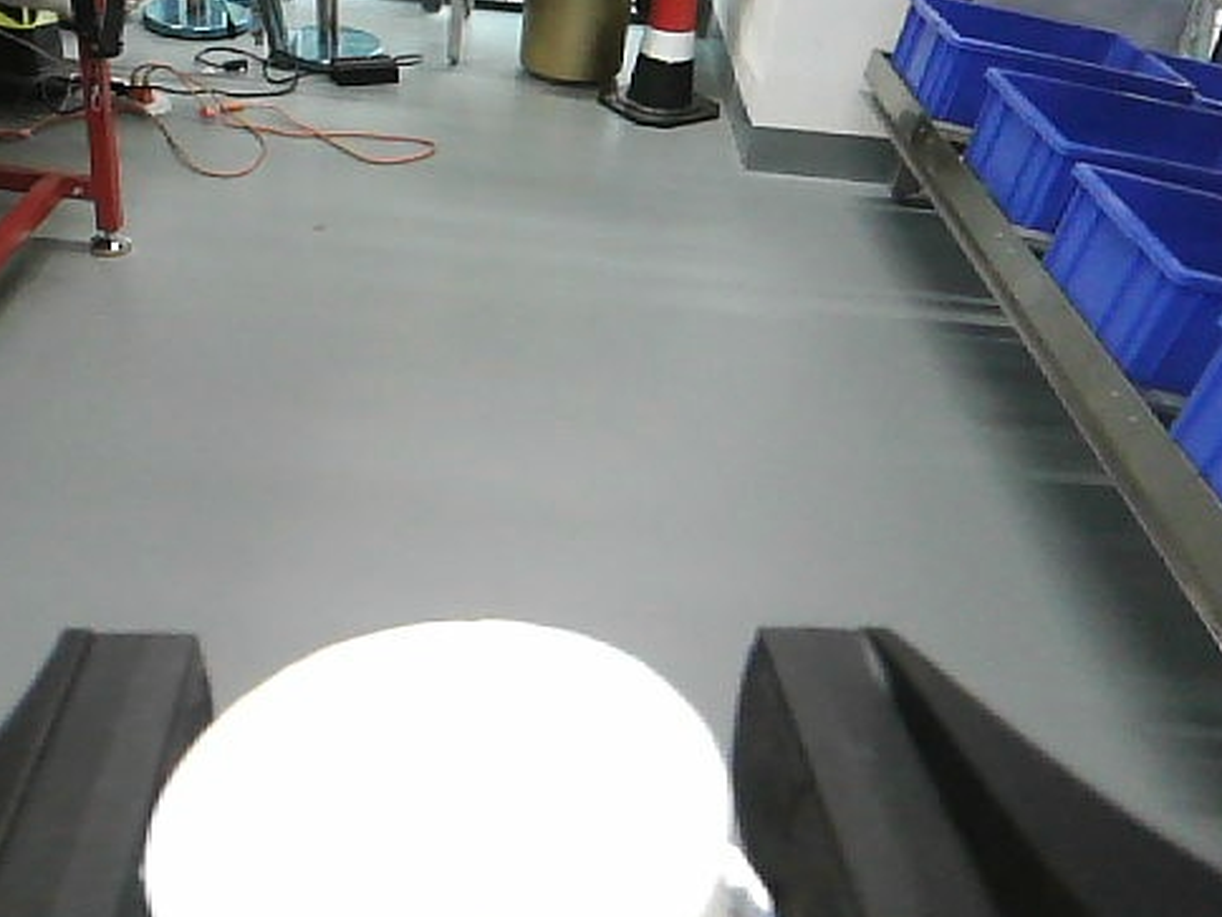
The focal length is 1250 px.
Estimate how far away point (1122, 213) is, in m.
1.67
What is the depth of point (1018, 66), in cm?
230.4
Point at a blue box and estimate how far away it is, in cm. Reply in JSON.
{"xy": [955, 39], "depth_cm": 231.2}
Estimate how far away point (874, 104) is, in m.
2.65
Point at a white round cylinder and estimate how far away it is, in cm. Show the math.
Location: (455, 822)
Edges: (152, 823), (730, 823)
Size in the image = 730 − 152 = 578 px
True size ≈ 4.6 cm
Depth = focal length × true size / size in the image = 1250 × 4.6 / 578 = 9.9 cm
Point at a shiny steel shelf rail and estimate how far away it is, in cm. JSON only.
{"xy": [1208, 551], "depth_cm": 132.3}
